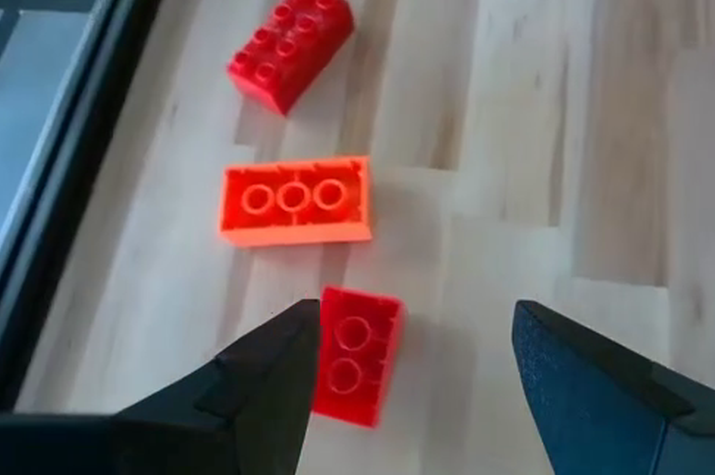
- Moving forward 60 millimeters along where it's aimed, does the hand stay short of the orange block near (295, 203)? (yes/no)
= Yes
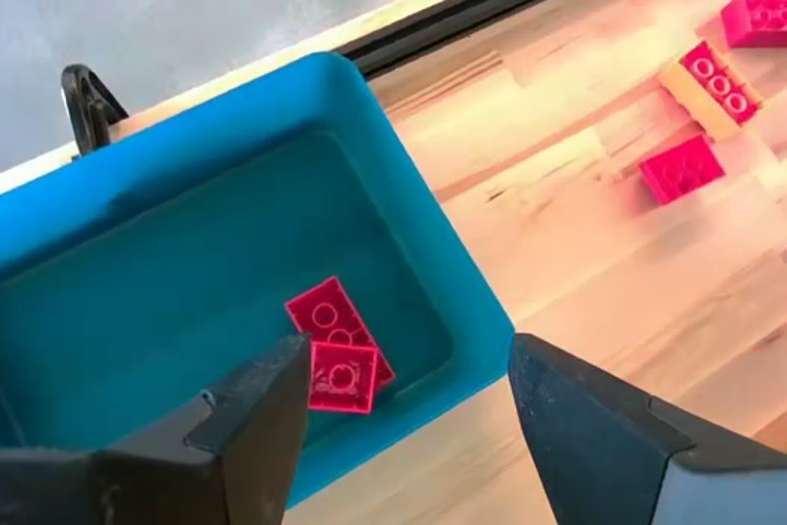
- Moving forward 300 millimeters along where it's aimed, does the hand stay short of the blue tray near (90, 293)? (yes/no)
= No
